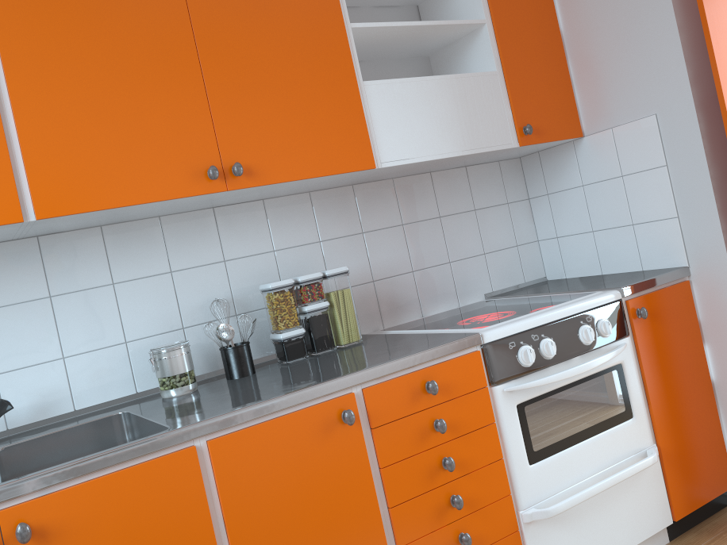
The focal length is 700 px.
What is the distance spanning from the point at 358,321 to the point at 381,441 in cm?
60

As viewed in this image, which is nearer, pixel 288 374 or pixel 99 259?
pixel 288 374

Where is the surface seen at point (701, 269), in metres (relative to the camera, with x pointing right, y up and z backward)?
(1.17, 0.01, -2.50)

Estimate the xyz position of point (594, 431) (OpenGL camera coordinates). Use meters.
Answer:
(0.71, -0.49, -2.23)

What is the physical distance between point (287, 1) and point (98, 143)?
76 centimetres

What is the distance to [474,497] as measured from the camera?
1.96 metres

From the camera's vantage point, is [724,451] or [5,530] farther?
[724,451]

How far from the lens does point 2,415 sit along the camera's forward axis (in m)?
1.85

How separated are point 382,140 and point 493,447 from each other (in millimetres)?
1018

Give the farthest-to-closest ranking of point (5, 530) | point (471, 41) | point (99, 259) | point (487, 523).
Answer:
point (471, 41) → point (99, 259) → point (487, 523) → point (5, 530)

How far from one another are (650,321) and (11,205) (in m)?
1.99

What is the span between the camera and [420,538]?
186cm

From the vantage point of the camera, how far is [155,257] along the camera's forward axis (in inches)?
87.6

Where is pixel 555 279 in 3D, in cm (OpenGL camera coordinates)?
(82, -3, -306)

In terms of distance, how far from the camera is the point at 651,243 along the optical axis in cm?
264

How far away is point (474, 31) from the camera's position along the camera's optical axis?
2.64m

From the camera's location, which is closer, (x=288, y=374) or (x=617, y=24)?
(x=288, y=374)

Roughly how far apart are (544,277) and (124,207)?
1909 mm

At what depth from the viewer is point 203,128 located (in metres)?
1.97

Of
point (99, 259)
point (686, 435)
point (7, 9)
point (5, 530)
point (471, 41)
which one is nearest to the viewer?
point (5, 530)

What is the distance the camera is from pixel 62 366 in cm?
205

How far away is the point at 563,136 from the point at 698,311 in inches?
31.5

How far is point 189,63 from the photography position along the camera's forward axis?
1.96 metres
